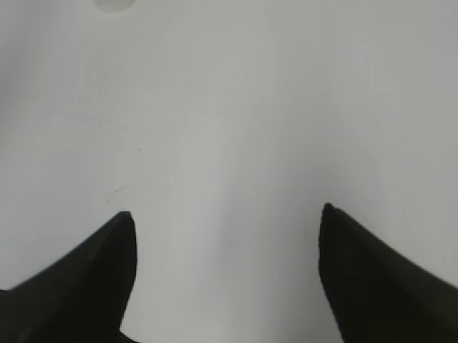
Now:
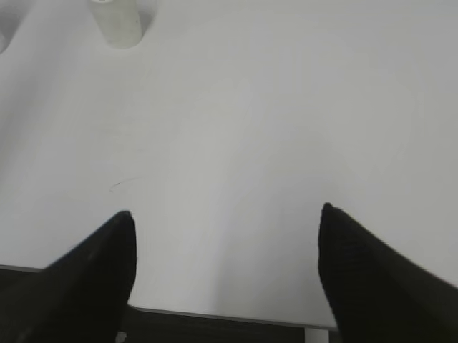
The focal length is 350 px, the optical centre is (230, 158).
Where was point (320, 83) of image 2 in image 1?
[360, 62]
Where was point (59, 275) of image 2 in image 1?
on the gripper
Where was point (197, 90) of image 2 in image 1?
[210, 70]
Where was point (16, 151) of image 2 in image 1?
[4, 147]
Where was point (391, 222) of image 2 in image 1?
[440, 249]
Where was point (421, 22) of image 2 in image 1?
out of view
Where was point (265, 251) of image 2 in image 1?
[288, 281]
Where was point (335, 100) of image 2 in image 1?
[378, 86]
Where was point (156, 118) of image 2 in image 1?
[162, 107]
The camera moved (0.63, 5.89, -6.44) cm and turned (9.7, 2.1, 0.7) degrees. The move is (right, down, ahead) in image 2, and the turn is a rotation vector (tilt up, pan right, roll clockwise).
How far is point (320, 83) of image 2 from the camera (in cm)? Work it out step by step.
Match in image 1: (360, 62)
Lens distortion: small
Without the rotation = (360, 62) rotated by (-9.7, -2.1, -0.7) degrees = (341, 123)
Parallax in y = 123 - 83 = 40 px
Pixels from centre = 123 - 158 = -35 px
Depth = (focal length * move down - pixels from centre * move ahead) / parallax = (350 * 5.89 - (-35) * (-6.44)) / 40 = (2061.5 - 225.4) / 40 = 1836.1 / 40 = 45.9 cm
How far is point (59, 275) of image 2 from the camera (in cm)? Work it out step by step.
Match in image 1: it moves with the camera, so can't triangulate
Depth by eye ~ 8.1 cm
